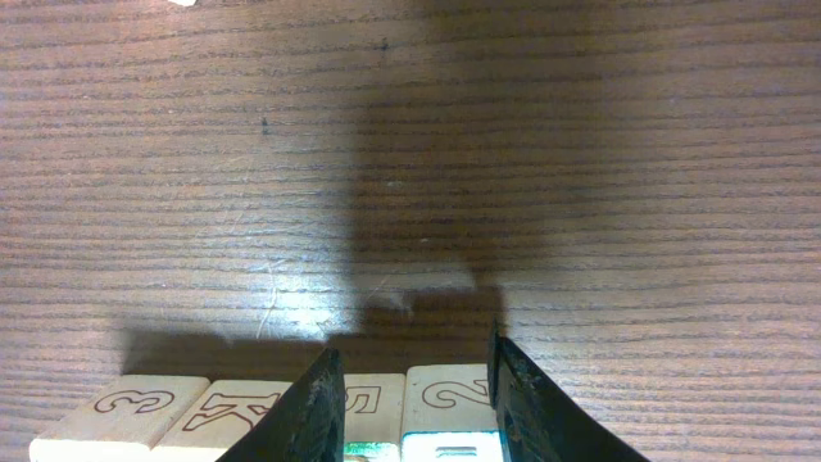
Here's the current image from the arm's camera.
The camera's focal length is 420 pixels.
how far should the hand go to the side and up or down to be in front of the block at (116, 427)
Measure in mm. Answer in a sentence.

You'd go 74 mm to the left and 19 mm down.

